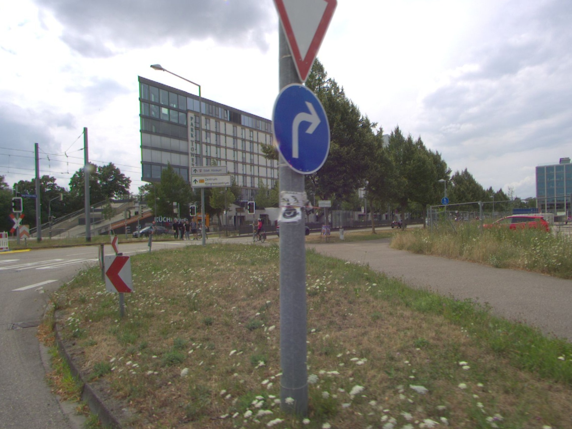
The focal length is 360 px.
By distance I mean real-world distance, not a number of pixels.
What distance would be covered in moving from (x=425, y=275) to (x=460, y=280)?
3.58 feet

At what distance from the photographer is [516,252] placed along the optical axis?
10.3 metres

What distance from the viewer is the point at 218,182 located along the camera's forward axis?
73.2ft

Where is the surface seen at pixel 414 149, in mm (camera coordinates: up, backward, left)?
(8112, -46385, -16822)

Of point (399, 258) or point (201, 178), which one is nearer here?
point (399, 258)

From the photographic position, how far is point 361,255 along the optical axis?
15.2 m

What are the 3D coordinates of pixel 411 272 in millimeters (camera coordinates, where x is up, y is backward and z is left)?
(-1564, -9843, -3507)

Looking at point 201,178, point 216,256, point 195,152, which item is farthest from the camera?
point 195,152

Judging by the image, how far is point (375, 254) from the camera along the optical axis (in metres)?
15.2

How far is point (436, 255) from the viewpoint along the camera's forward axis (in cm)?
1342

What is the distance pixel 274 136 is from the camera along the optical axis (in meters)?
2.17

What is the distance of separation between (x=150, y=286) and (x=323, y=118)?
6.29 meters

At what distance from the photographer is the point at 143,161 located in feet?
237

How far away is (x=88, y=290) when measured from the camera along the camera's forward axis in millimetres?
7303

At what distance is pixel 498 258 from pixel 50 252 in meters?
21.2

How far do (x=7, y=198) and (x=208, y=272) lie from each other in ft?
286

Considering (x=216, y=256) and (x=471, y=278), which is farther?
(x=216, y=256)

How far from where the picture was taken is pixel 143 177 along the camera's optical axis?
237 ft

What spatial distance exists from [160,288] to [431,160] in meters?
45.8

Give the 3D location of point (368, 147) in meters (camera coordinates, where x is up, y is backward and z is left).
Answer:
(4.88, -27.30, -6.30)

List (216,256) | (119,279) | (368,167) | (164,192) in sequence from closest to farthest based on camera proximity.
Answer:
(119,279) < (216,256) < (368,167) < (164,192)

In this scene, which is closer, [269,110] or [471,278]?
[269,110]

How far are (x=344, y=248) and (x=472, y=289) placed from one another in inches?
476
